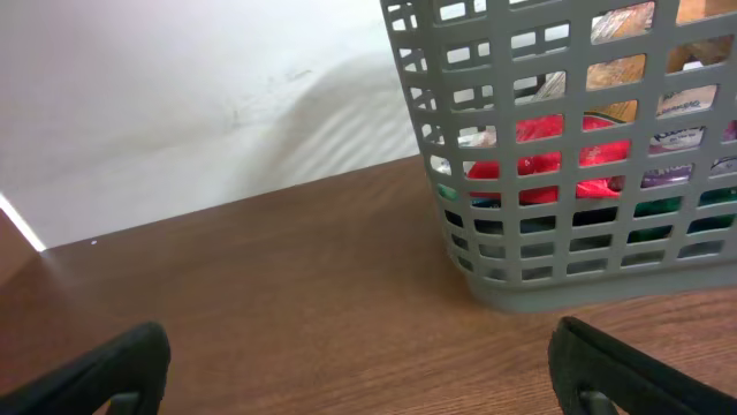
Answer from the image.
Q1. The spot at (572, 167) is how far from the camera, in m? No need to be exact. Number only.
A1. 0.21

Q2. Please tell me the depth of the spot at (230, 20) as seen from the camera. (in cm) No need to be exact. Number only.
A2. 51

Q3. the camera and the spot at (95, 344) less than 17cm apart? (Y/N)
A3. N

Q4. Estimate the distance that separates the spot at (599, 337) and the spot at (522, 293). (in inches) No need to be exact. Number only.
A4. 9

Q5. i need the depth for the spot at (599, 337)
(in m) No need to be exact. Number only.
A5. 0.08

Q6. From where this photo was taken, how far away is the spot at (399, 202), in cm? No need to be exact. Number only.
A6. 51

